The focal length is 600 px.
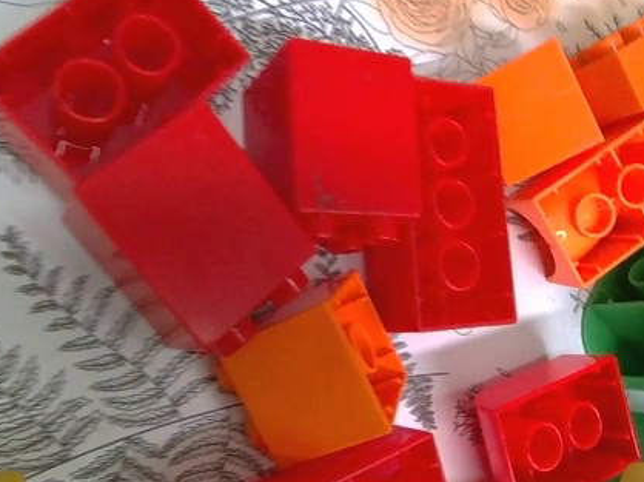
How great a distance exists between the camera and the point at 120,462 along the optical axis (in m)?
0.130

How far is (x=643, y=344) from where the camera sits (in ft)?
0.630

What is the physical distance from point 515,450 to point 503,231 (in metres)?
0.057

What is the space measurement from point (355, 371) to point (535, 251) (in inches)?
3.77

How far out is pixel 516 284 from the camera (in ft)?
0.618

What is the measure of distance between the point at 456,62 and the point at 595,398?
0.357 feet

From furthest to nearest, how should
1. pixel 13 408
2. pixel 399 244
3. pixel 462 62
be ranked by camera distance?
1. pixel 462 62
2. pixel 399 244
3. pixel 13 408

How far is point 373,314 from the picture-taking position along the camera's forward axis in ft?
0.498

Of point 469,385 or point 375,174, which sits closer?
point 375,174

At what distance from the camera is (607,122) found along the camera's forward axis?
0.189 meters

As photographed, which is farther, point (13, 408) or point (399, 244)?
point (399, 244)

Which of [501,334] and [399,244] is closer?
[399,244]

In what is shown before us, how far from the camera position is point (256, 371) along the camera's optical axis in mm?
129

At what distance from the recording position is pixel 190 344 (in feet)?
0.394

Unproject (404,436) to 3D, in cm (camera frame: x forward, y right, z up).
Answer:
(14.1, 2.0, -4.7)

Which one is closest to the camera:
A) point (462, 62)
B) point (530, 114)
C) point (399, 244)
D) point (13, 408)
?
point (13, 408)

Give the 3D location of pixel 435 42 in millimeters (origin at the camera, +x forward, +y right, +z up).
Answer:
(189, 35, 61)

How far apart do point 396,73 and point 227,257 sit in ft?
0.197

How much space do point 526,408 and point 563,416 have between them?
13 mm

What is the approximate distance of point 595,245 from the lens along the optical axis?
188 mm

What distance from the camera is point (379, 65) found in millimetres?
139

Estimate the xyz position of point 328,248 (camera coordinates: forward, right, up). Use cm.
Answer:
(15.6, 0.2, -0.2)

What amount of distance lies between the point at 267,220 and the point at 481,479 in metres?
0.106
